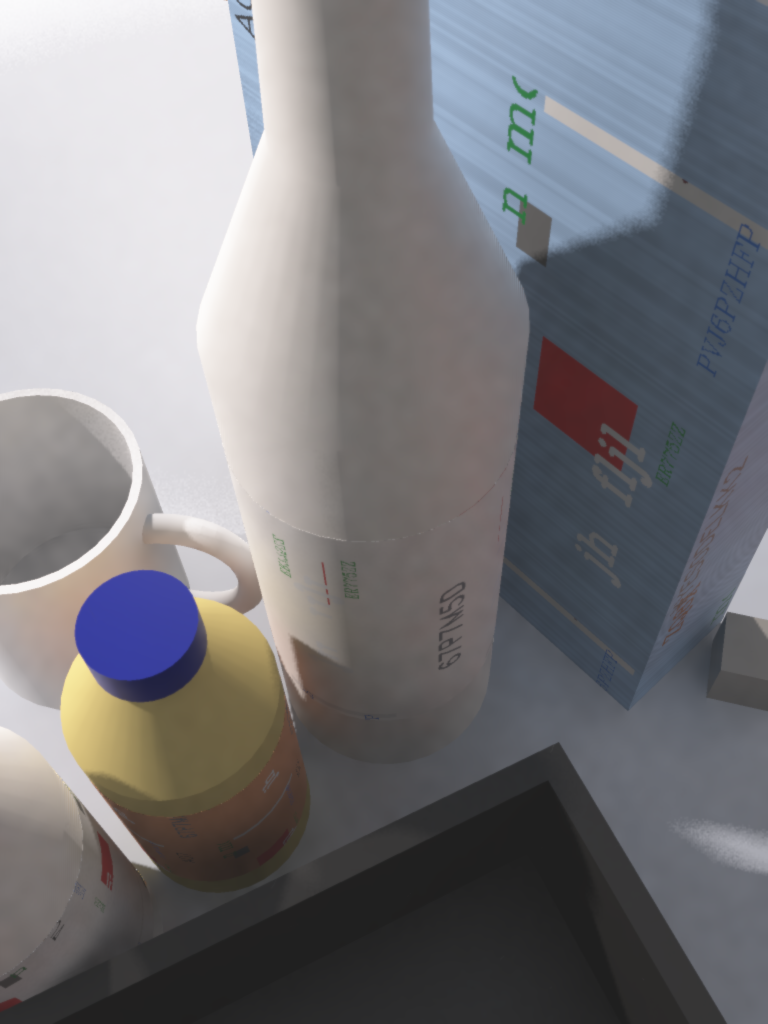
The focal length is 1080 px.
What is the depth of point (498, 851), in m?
0.340
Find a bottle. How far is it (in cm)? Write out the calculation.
Pixel: (186, 731)
Endpoints: (75, 759), (287, 702)
Apparent size = sqrt((287 - 75)**2 + (759 - 702)**2) = 220 px
Actual size ~ 5.9 cm
Depth = focal length * actual size / apparent size = 1080 * 5.9 / 220 = 29.0 cm
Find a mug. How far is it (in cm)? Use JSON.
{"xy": [68, 516], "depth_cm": 42.7}
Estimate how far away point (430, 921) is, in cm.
35.0
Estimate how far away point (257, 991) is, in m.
0.340
